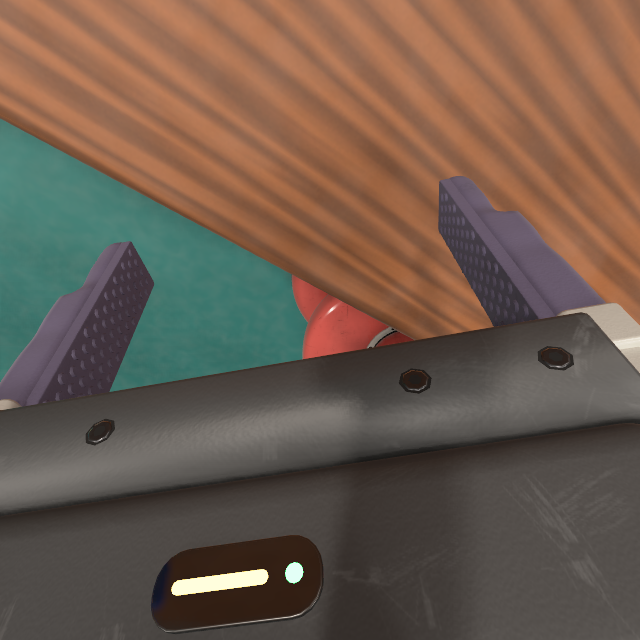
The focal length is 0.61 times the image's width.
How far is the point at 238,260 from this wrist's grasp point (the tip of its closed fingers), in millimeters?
1052

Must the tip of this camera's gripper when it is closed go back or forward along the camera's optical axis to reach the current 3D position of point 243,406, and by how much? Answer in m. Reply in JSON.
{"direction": "back", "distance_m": 0.086}

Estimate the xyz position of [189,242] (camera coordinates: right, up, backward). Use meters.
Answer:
(-0.363, 0.216, -1.122)

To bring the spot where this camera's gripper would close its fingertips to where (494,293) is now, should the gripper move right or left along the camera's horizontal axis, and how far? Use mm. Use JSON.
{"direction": "right", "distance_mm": 58}

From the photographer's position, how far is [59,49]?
0.19 m

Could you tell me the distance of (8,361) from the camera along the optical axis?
53.92 inches

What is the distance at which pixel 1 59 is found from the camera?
19.4cm

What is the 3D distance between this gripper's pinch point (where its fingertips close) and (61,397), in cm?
8.8

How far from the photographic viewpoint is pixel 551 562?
0.04 m

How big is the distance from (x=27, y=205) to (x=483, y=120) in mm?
1177

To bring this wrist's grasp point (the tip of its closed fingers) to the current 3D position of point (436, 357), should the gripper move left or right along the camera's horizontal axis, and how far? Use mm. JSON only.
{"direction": "right", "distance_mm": 31}

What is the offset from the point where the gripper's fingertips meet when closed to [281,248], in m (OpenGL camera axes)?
(-0.014, 0.016, -0.120)

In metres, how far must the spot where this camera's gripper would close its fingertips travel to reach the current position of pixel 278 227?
0.11

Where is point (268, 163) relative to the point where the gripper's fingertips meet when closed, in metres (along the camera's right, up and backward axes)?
(-0.018, 0.059, -0.084)

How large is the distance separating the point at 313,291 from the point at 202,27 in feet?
2.81

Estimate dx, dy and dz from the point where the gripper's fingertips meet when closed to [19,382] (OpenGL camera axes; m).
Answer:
(-0.060, -0.046, 0.053)

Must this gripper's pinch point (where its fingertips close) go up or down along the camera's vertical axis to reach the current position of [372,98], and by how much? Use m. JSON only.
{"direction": "up", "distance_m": 0.086}

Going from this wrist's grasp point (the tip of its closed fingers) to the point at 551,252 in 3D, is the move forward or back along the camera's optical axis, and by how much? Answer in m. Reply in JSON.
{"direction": "back", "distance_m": 0.051}

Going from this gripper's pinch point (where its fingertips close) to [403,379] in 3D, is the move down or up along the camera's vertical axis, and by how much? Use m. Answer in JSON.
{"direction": "down", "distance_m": 0.040}

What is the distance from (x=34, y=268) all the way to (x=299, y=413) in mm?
1365
